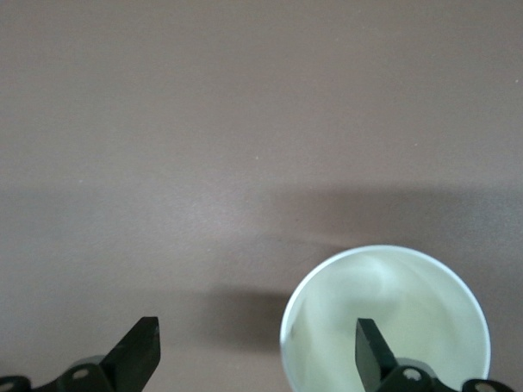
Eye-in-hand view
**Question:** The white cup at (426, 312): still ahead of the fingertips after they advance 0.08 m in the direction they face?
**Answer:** no

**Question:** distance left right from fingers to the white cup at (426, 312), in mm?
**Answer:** right by 98 mm

